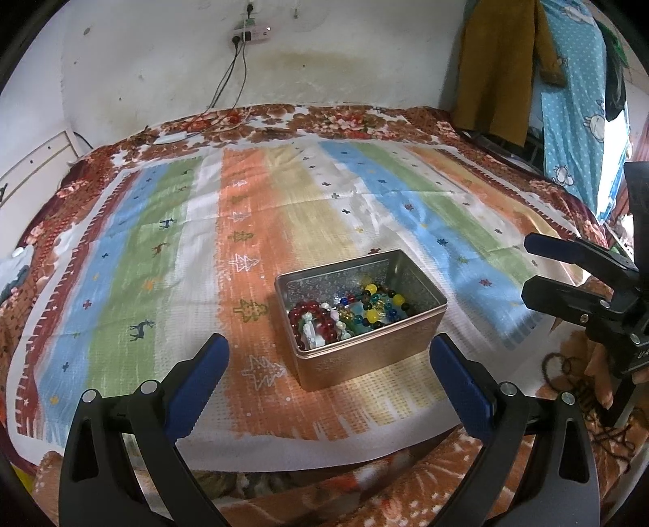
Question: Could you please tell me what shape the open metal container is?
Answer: The container is rectangular.

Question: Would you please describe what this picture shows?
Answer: An open metal tin of colourful beaded items sits on a striped cloth between dark gripper jaws, with clothes hanging by a pale wall in the background.

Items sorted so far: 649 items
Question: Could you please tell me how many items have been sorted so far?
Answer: 649 items

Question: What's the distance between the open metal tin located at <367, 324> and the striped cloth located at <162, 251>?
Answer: 32.7 cm

